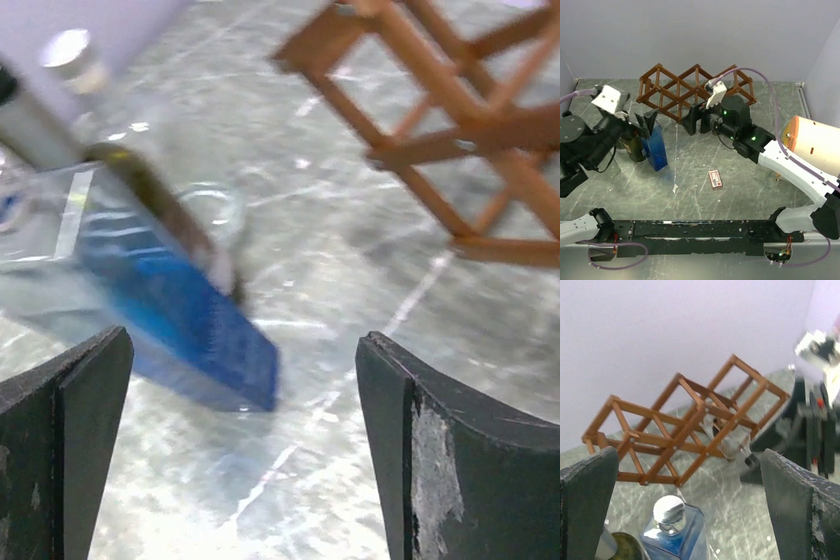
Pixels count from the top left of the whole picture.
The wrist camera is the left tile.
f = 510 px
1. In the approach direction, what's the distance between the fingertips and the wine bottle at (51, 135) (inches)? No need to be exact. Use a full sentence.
To be level with the wine bottle at (51, 135), the gripper must still advance 6 in.
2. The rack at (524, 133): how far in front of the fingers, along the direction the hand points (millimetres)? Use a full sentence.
Only counting the approach direction, the rack at (524, 133) is forward of the fingertip plane by 144 mm.
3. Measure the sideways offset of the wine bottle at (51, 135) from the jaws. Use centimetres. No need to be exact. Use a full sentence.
To be in line with the wine bottle at (51, 135), the fingertips should slide 11 cm left.
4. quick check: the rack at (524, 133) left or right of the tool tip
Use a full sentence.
The rack at (524, 133) lies to the gripper's right.
